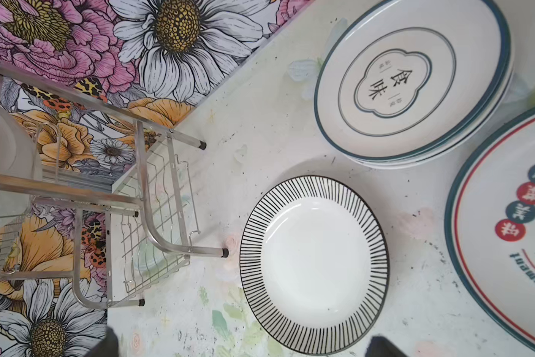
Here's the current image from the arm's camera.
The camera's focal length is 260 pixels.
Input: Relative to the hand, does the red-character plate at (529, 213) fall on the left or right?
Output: right
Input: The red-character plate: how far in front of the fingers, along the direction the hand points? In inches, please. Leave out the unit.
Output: 4.9
